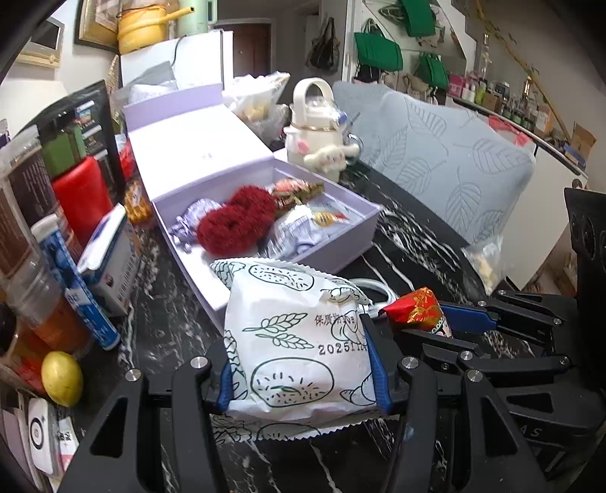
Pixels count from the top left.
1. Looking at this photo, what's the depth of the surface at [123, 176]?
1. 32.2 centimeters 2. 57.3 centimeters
1.
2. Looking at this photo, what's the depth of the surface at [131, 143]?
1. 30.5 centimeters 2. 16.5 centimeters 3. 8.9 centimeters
1.
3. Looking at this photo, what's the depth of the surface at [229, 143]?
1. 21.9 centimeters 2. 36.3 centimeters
2.
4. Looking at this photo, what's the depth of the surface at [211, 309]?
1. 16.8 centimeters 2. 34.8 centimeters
1.
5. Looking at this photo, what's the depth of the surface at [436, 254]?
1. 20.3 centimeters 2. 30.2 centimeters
2.
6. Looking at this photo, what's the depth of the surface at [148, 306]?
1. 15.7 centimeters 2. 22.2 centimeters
2.
